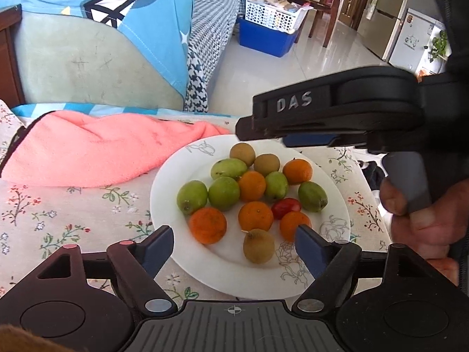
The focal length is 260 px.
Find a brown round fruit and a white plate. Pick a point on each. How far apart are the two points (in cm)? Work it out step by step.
Brown round fruit: pixel (259, 246), depth ≈ 20.5 cm
White plate: pixel (220, 265), depth ≈ 20.4 cm
Gap in the image plane ≈ 3.5 cm
Depth gap = 20.5 - 20.4 = 0.1 cm
Distance = √(gap in the image plane² + depth gap²) = √(3.5² + 0.1²) = 3.5 cm
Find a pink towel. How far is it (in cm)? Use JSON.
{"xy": [69, 148], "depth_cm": 24.9}
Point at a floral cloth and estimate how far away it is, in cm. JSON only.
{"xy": [88, 219], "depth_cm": 22.0}
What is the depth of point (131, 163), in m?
0.265
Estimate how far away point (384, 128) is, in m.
0.108
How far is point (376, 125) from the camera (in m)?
0.106
